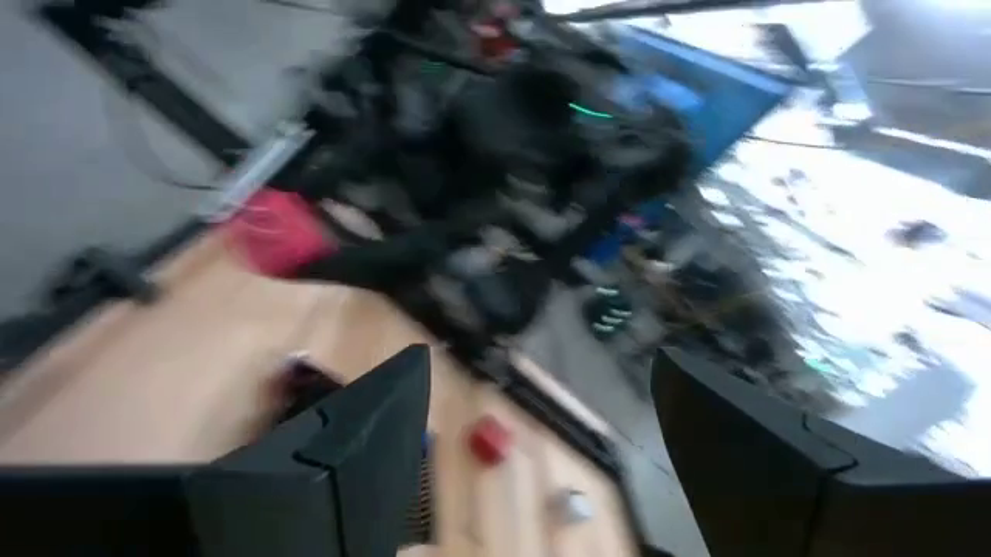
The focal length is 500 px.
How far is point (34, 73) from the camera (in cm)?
169.1
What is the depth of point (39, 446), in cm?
28.1
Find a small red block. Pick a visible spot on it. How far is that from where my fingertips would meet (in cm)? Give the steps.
Where the fingertips would meet: at (543, 367), depth ≈ 10.9 cm
Small red block: at (490, 435), depth ≈ 61.3 cm
Ahead = object depth - fingertip depth = 61.3 - 10.9 = 50.4 cm
Right of the fingertips ≈ -1.7 cm
Down from the fingertips ≈ 16.9 cm
Straight-line distance = √(ahead² + right² + down²) = √(50.4² + (-1.7)² + 16.9²) = 53.2 cm
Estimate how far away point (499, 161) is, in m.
0.278
